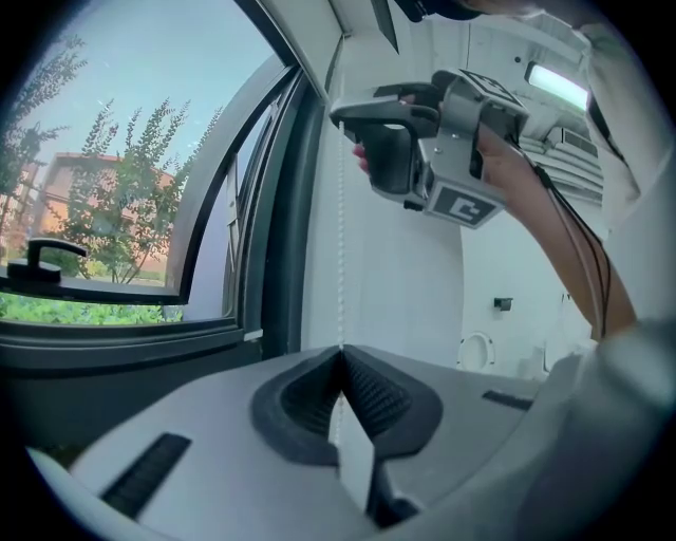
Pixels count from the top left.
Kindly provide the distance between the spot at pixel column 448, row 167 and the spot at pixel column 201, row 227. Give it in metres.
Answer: 0.413 metres
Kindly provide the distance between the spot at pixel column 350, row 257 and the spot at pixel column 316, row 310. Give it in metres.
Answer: 0.095 metres
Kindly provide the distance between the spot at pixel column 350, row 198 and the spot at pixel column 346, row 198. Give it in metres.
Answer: 0.006 metres
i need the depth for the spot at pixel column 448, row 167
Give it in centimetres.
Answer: 8.3 centimetres
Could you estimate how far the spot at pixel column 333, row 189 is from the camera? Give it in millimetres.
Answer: 256 millimetres
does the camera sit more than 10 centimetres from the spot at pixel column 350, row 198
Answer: Yes
